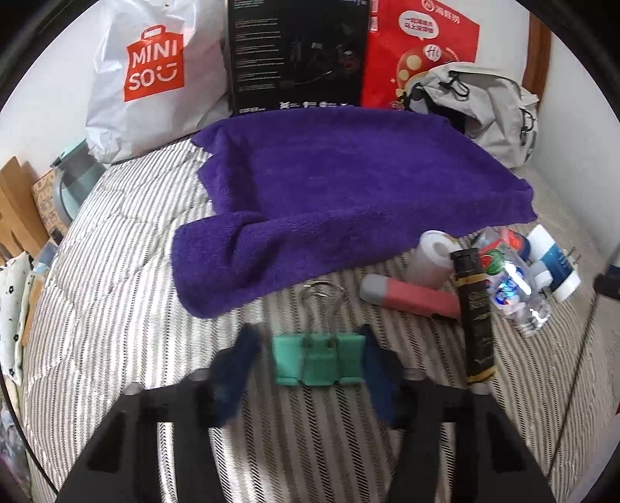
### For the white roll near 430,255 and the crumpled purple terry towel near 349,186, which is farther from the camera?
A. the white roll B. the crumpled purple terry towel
B

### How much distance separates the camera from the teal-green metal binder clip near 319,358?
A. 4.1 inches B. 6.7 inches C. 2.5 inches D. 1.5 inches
A

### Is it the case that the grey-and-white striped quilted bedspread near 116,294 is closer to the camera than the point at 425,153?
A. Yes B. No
A

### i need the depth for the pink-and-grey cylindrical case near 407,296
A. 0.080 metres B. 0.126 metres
B

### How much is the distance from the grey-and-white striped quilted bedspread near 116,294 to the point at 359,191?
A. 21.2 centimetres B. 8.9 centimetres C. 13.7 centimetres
A

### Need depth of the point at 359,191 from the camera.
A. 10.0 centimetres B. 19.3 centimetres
B

